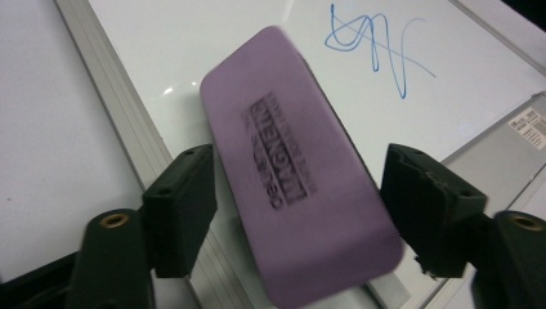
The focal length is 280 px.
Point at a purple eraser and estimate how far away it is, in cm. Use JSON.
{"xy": [325, 241], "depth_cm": 8.6}
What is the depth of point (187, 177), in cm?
7.8
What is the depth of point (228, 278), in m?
0.12
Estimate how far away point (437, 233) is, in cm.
6.9
